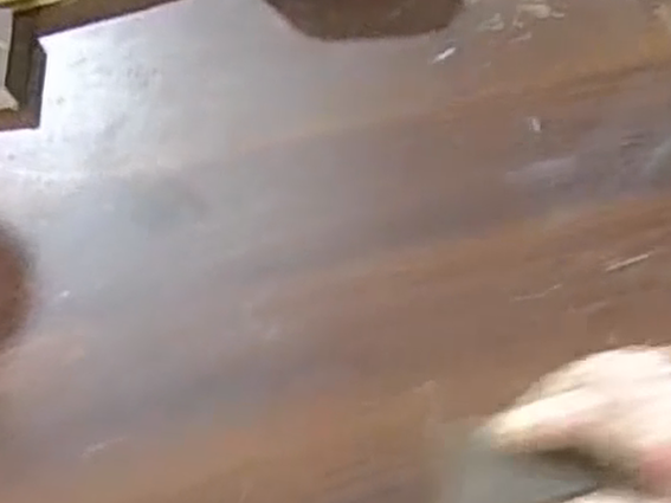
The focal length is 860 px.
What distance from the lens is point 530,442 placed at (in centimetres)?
32.0

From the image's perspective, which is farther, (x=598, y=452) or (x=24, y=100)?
(x=24, y=100)

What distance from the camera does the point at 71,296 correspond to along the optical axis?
466 millimetres

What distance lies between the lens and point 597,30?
1.596ft

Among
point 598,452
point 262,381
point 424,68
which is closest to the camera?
point 598,452

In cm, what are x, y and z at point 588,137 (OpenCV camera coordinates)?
(14.1, -6.3, 46.3)

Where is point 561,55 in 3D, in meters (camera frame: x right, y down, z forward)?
(0.132, -0.115, 0.483)

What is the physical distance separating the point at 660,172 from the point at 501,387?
0.15 m

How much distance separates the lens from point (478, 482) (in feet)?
1.12

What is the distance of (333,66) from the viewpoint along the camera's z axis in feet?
1.62

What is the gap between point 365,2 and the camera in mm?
507

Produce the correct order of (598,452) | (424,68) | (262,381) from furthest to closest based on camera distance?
1. (424,68)
2. (262,381)
3. (598,452)

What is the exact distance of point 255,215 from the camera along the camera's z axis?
1.540 feet

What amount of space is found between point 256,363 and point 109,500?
3.67 inches

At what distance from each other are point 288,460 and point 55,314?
144mm

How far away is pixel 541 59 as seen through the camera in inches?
19.06

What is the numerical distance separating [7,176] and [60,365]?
0.11 m

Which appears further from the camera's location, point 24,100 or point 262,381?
point 24,100

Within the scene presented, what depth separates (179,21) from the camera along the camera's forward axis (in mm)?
518

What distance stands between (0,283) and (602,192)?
32.3cm

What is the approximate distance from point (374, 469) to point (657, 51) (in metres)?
0.28

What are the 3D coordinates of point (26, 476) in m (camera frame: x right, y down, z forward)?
(-0.149, 0.109, 0.447)
